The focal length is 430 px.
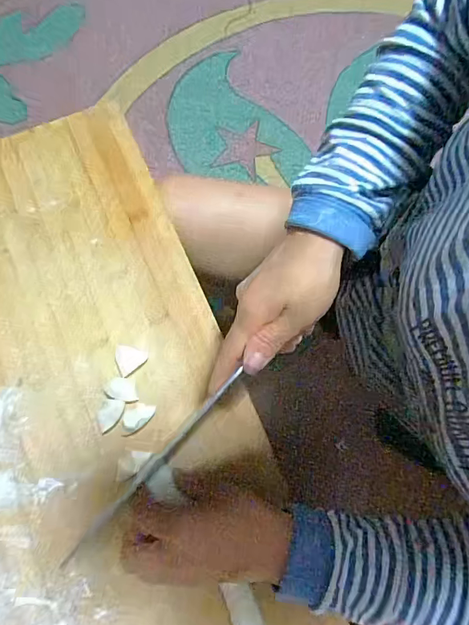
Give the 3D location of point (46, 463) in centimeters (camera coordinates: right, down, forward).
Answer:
(-17.6, 14.2, 40.3)

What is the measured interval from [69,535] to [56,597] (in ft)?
0.168

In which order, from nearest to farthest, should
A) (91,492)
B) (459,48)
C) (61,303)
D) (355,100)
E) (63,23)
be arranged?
1. (459,48)
2. (355,100)
3. (91,492)
4. (61,303)
5. (63,23)

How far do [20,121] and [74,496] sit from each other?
108.3cm

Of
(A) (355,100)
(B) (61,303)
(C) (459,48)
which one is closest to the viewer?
(C) (459,48)

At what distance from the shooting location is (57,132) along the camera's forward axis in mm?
489

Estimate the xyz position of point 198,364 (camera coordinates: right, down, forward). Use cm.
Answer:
(-3.6, 5.2, 42.7)

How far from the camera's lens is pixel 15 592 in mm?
378

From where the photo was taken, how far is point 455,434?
25.7 cm

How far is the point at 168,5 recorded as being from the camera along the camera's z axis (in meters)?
1.394

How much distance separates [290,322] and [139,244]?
0.218 metres

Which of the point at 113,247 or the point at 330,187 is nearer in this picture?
the point at 330,187

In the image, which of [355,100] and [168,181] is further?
[168,181]

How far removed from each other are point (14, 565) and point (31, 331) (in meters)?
0.213

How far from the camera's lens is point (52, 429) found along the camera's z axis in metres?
0.411

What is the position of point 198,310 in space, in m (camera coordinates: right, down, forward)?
(-0.037, -0.002, 0.444)

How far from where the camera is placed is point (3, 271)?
449 millimetres

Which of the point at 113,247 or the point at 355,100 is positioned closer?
the point at 355,100

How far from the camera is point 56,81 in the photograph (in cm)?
114.3

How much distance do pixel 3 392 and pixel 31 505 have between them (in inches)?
4.31

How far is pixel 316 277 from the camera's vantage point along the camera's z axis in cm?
31.5

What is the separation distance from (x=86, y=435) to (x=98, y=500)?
0.059 metres

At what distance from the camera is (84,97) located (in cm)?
118.6
